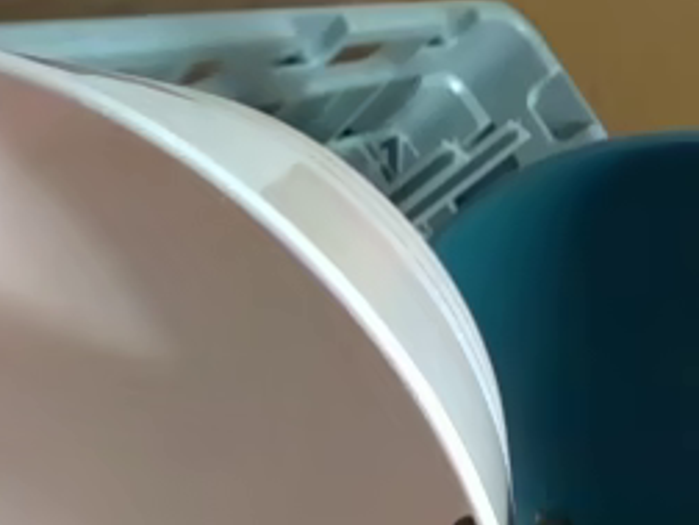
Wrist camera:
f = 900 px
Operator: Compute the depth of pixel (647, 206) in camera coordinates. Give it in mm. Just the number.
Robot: 175
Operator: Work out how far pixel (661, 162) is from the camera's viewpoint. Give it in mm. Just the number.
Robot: 161
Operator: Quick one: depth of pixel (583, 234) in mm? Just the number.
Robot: 190
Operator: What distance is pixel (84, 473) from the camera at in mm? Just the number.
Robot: 146
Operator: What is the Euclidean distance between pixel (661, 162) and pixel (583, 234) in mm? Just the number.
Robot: 33
